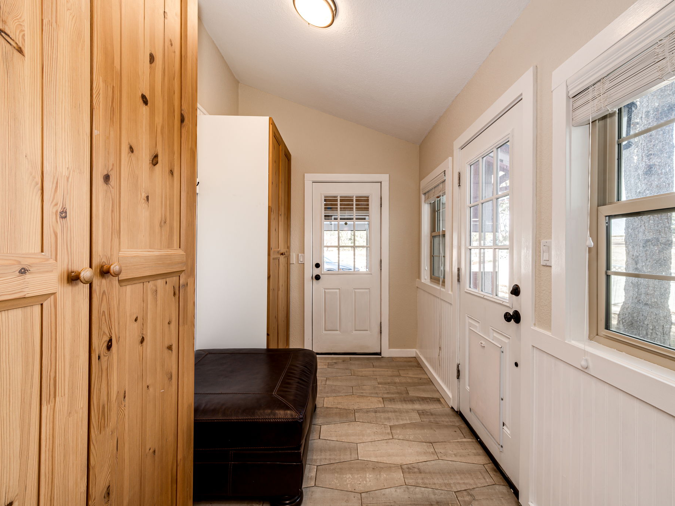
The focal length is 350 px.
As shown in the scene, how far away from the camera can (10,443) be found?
1.74 ft

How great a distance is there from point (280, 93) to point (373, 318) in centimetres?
263

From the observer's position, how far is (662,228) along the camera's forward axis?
0.97 m

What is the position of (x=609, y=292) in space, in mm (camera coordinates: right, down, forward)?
(959, 140, 1175)

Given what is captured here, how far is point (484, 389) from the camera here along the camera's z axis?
202cm

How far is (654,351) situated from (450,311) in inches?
64.3

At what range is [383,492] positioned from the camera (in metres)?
1.65

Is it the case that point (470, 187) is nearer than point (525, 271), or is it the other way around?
point (525, 271)

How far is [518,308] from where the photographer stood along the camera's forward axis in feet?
5.38

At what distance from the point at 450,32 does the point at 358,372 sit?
2.80 metres

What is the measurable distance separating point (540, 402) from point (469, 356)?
840mm

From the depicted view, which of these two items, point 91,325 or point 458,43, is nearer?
point 91,325

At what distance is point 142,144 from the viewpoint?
84 cm

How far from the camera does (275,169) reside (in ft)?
9.45

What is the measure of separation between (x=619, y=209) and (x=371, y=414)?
197cm

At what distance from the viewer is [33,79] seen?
1.84 feet

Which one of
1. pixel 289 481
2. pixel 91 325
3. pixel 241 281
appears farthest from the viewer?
pixel 241 281

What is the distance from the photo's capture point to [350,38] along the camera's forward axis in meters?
2.30

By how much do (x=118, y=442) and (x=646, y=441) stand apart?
1348 mm

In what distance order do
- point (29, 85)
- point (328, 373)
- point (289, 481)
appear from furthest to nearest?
point (328, 373) > point (289, 481) > point (29, 85)

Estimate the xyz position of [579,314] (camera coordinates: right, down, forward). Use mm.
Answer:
(902, 229, 1246)

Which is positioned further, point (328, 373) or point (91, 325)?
point (328, 373)

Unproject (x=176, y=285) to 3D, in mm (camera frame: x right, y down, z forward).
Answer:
(-466, 94, 1028)
